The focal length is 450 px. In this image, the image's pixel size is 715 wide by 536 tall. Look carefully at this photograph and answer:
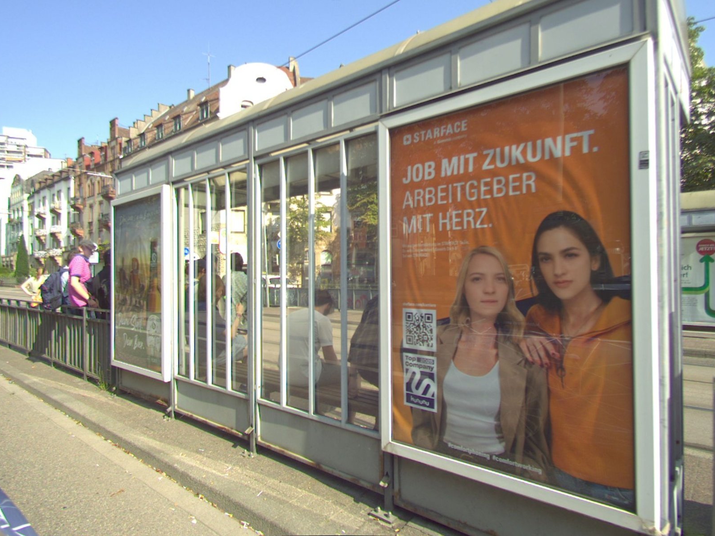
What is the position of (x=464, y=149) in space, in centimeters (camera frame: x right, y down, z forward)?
(53, -57, 225)

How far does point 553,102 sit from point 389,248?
42.1 inches

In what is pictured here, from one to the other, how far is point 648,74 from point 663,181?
408 mm

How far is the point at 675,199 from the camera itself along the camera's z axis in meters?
1.67

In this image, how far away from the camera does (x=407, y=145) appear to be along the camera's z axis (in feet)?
8.08

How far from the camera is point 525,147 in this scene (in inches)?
80.8

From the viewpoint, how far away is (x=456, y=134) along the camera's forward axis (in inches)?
89.7

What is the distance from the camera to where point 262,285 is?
10.9 feet

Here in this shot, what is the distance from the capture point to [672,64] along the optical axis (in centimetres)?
170

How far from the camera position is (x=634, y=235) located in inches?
70.4

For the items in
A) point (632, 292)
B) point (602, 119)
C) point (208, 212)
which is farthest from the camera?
point (208, 212)

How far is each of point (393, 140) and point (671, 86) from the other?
4.10 ft

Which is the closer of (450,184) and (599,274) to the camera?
(599,274)

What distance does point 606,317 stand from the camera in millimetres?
1825

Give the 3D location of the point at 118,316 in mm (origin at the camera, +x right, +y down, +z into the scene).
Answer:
(-2628, 516, 4775)

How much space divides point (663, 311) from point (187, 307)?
145 inches

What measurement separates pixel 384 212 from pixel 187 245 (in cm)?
223

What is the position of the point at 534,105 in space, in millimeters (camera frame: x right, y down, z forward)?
(786, -705, 2022)

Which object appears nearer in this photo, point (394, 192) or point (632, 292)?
point (632, 292)

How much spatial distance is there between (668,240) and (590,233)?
0.26 metres

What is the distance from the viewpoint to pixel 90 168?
194ft

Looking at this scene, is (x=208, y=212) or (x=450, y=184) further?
(x=208, y=212)

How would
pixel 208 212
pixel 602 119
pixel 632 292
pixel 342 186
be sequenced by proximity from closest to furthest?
pixel 632 292, pixel 602 119, pixel 342 186, pixel 208 212
